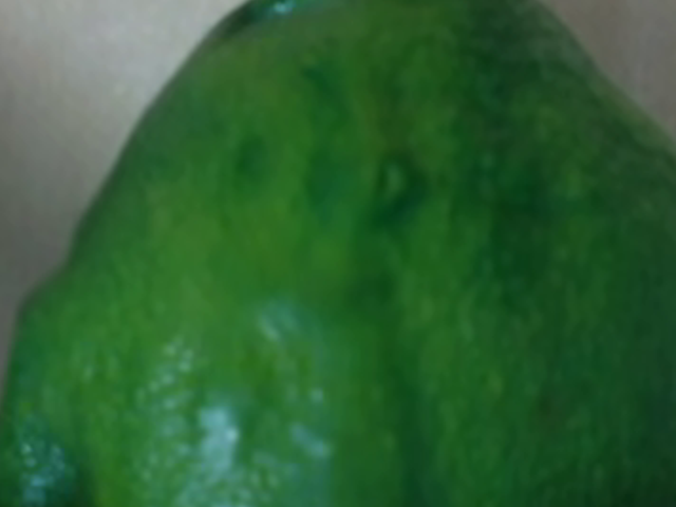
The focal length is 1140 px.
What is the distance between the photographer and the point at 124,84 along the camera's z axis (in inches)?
4.98

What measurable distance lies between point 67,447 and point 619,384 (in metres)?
0.04

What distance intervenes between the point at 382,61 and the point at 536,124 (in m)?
0.01

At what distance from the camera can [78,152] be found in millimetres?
129

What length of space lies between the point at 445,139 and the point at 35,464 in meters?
0.04

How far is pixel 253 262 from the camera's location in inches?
2.92

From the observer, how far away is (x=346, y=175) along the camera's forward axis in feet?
0.24

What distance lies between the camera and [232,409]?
73mm

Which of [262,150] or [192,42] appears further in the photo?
[192,42]

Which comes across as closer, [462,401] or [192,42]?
[462,401]

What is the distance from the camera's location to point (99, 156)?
0.423 ft

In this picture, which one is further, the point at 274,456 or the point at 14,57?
the point at 14,57

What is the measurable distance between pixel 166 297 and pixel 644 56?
0.07 m

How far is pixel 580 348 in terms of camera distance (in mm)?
76

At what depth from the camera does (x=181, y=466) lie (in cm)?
7.4

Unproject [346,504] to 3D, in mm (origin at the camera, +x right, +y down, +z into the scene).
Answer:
(1, 15, 71)

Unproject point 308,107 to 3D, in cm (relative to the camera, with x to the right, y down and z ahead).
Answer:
(-0.2, -1.0, 7.7)

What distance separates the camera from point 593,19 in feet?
0.39

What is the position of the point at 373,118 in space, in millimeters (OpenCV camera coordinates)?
(2, -9, 76)

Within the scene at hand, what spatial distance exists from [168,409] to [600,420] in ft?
0.09
